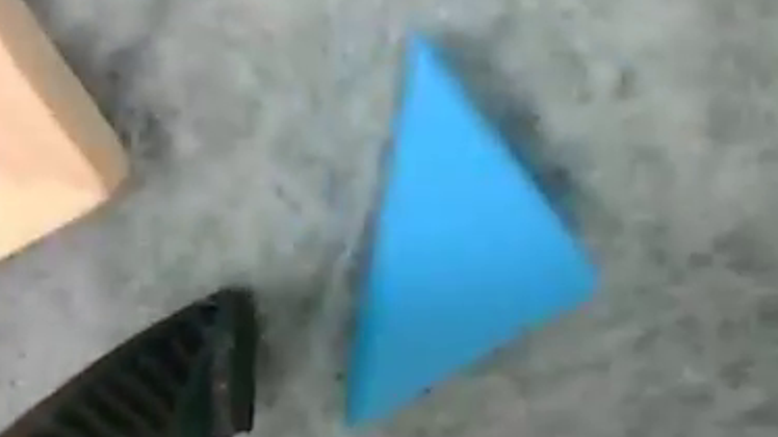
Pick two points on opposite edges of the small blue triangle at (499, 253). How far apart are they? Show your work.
Real span ≈ 2.4 cm
Opposite edges: (376, 229), (594, 272)
Span in pixels = √((594 - 376)² + (272 - 229)²) = 222 px
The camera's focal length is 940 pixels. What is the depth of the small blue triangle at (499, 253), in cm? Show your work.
Depth = focal length · real span / span in pixels = 940 · 2.4 / 222 = 10.2 cm
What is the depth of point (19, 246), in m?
0.096
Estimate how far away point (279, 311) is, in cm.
11.0
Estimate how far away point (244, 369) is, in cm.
10.7
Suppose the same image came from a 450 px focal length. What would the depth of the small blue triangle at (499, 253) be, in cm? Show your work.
Depth = focal length · real span / span in pixels = 450 · 2.4 / 222 = 4.9 cm
